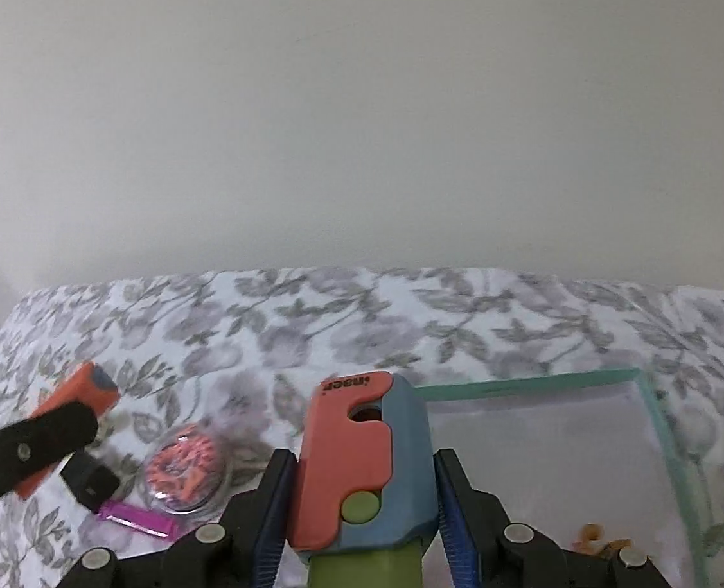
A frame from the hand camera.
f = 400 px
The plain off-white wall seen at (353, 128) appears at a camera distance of 36.7 cm.
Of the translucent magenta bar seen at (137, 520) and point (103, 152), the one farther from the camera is point (103, 152).
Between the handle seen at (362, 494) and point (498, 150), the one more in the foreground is the handle seen at (362, 494).
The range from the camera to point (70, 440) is 10.8 cm.
